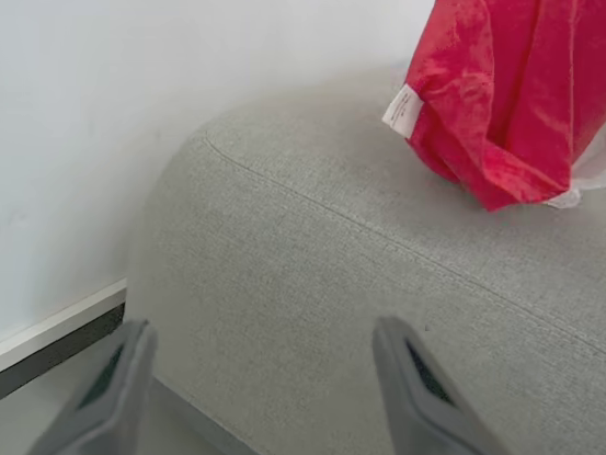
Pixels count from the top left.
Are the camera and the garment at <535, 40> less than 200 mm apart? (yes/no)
no
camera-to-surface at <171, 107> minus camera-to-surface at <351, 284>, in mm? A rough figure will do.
234 mm
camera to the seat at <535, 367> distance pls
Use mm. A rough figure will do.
321 mm
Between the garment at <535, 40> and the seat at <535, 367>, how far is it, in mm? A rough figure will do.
197 mm
